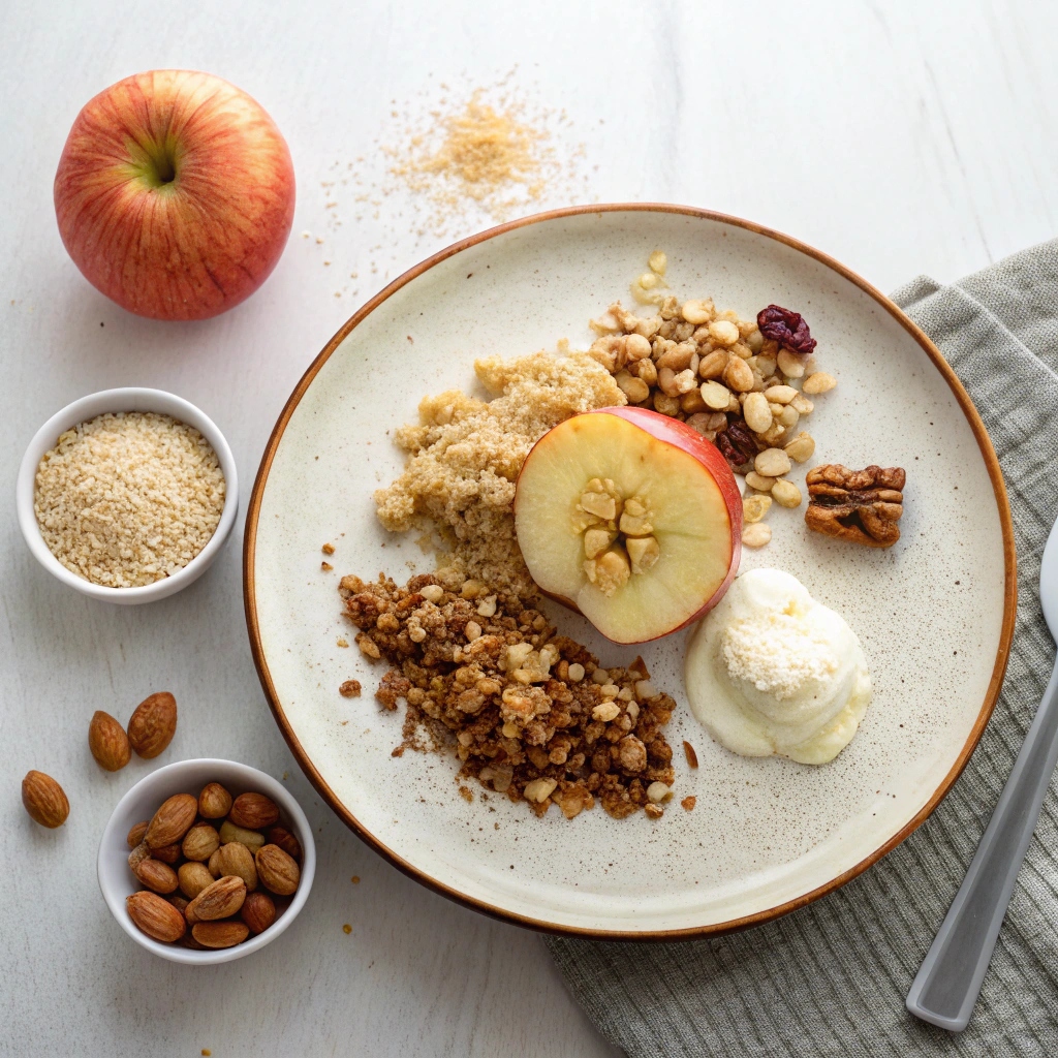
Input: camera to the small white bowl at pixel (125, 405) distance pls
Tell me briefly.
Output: It's 49.1 cm away.
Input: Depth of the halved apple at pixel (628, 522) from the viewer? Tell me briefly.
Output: Close to 44.7 cm.
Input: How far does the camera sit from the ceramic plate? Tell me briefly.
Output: Around 47.6 cm.
